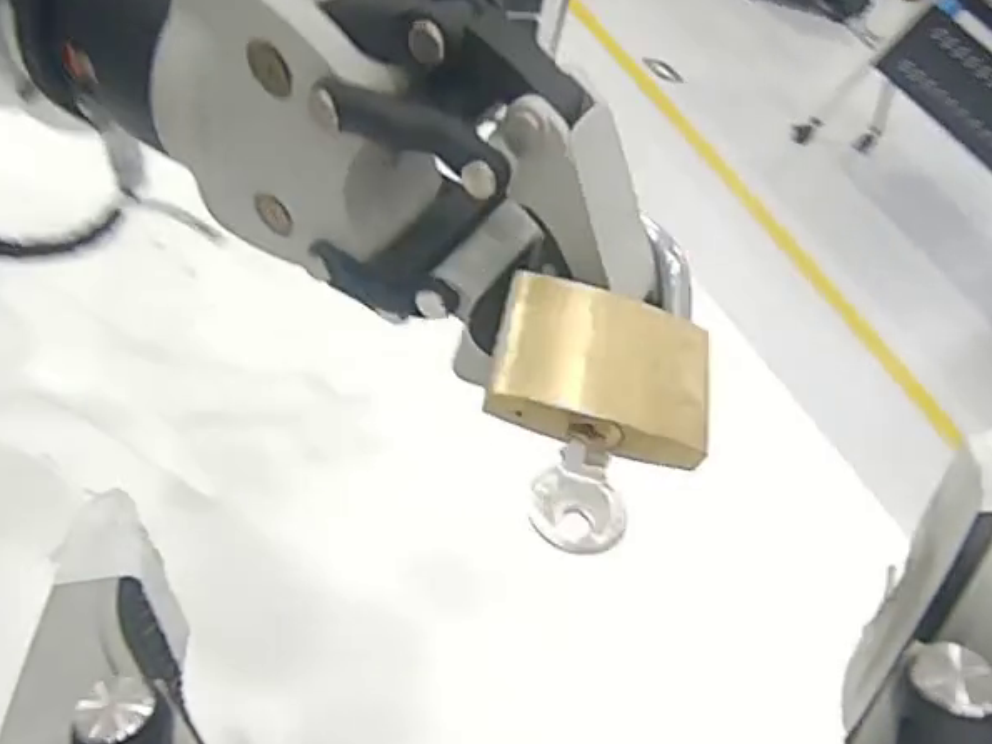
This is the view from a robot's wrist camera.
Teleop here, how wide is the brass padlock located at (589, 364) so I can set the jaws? 3.0 cm
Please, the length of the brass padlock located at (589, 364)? 4.2 cm
